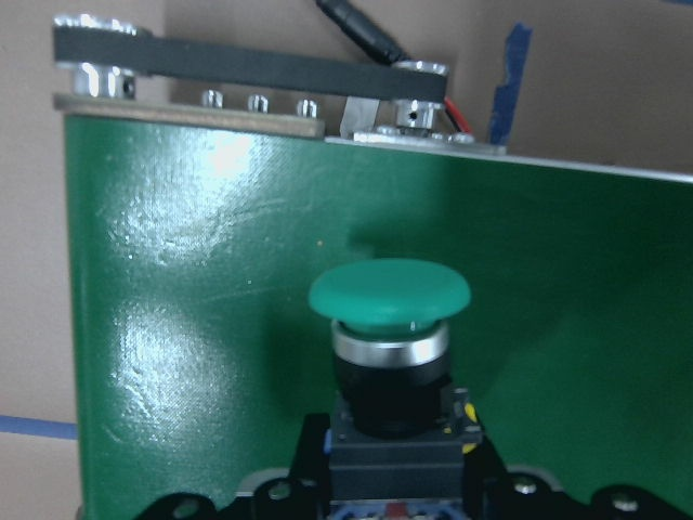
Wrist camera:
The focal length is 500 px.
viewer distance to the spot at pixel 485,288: 6.3 in
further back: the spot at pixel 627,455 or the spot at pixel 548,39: The spot at pixel 548,39
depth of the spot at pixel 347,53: 8.2 in
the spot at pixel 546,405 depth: 6.7 in
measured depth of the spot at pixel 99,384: 6.6 in
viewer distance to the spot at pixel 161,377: 6.5 in
